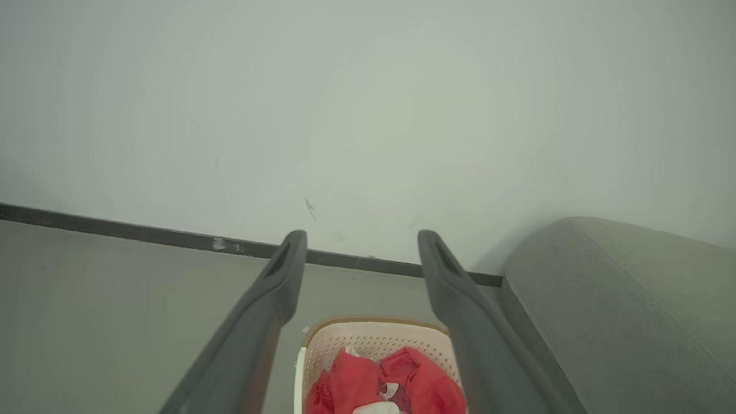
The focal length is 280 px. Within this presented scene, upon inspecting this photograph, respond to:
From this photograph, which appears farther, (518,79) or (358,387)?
(518,79)

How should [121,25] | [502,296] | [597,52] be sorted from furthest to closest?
1. [502,296]
2. [597,52]
3. [121,25]

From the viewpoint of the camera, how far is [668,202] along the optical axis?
0.73 metres

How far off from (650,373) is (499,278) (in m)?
0.44

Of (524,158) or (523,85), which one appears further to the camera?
(524,158)

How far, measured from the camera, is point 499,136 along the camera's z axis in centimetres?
57.2

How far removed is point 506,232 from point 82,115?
0.94 meters

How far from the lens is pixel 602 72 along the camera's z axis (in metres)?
0.51

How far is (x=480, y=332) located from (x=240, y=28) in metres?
0.51

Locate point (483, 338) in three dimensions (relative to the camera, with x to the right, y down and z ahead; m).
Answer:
(0.028, 0.034, 0.067)

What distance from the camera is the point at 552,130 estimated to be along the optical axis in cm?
57.4

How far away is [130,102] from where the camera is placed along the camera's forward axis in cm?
46.8

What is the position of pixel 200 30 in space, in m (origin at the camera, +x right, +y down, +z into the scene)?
(-0.255, -0.258, 0.417)

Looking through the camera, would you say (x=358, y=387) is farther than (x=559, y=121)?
No

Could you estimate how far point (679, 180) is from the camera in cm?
68.3

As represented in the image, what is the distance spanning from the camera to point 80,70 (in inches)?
16.88

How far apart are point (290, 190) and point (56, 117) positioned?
0.43 metres

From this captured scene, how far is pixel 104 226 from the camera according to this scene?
0.60m

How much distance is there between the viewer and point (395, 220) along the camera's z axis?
2.256ft

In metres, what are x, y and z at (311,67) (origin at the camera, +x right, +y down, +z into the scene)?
(-0.093, -0.218, 0.465)

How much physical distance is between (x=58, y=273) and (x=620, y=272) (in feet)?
3.47

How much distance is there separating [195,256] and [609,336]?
84.1 centimetres

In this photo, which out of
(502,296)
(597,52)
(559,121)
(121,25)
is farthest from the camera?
(502,296)
